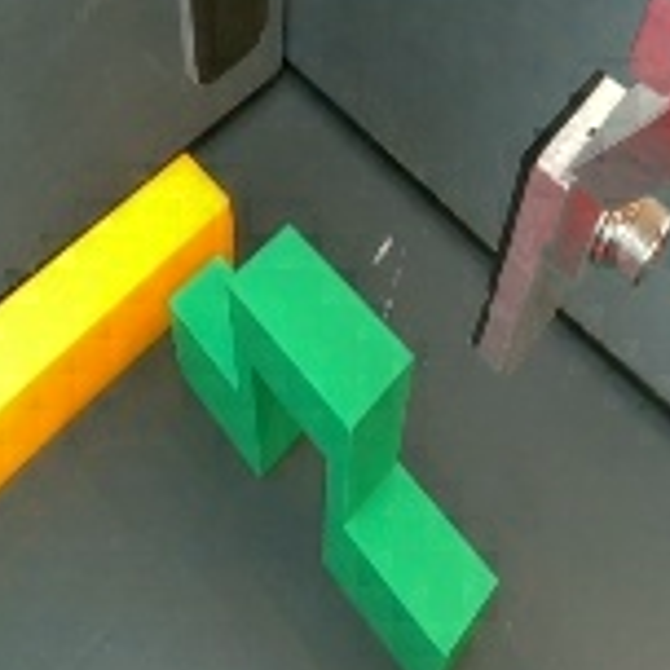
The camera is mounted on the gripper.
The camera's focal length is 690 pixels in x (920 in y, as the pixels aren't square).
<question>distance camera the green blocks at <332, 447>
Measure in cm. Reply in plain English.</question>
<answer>The green blocks at <332, 447> appears at a camera distance of 23.2 cm.</answer>
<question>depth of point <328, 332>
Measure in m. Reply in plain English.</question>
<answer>In camera coordinates, point <328, 332> has a depth of 0.230 m.</answer>
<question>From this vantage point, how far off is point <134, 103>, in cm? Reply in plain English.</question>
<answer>The camera is separated from point <134, 103> by 37.9 cm.</answer>
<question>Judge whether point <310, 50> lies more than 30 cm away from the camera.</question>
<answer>yes</answer>
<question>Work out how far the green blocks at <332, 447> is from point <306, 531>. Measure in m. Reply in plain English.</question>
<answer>The Euclidean distance from the green blocks at <332, 447> to point <306, 531> measures 0.083 m.</answer>
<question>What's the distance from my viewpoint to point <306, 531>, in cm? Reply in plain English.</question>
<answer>The camera is separated from point <306, 531> by 30.5 cm.</answer>
